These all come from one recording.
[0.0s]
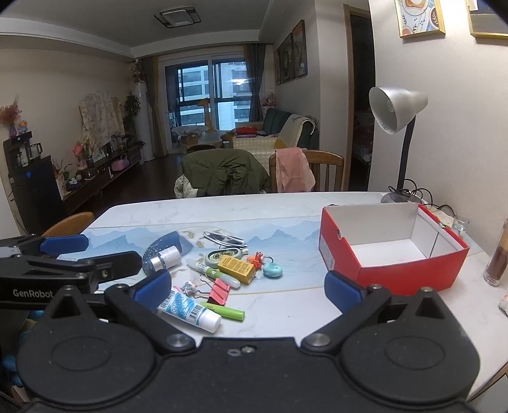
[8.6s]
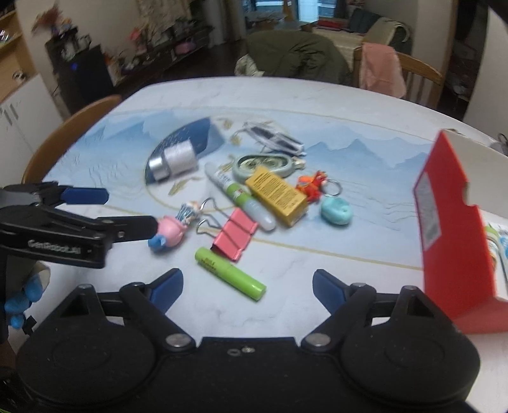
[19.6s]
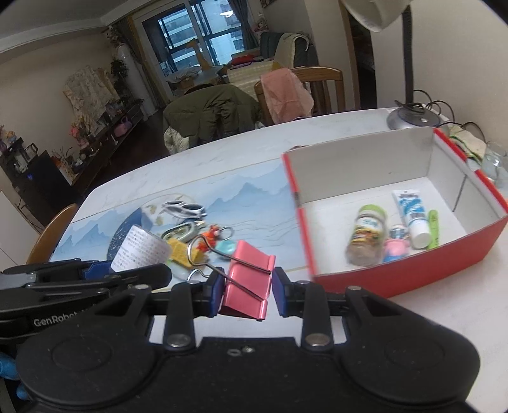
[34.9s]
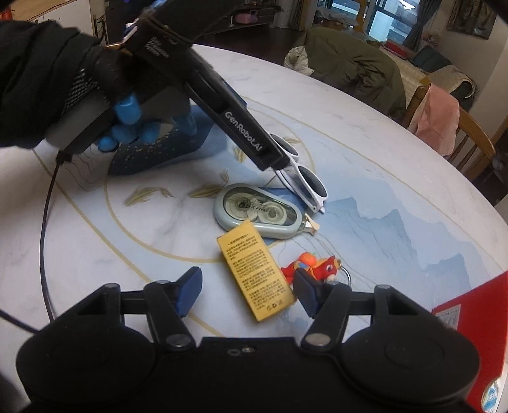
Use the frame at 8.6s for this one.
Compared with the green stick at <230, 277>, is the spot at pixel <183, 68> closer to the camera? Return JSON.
{"answer": false}
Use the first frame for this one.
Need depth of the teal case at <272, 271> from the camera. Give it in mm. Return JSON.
{"answer_mm": 474}
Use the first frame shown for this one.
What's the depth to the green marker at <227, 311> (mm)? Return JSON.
{"answer_mm": 385}
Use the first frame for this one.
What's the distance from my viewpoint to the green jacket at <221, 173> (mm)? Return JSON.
{"answer_mm": 1505}
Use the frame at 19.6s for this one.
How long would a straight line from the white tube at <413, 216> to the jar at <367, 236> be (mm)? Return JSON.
{"answer_mm": 96}
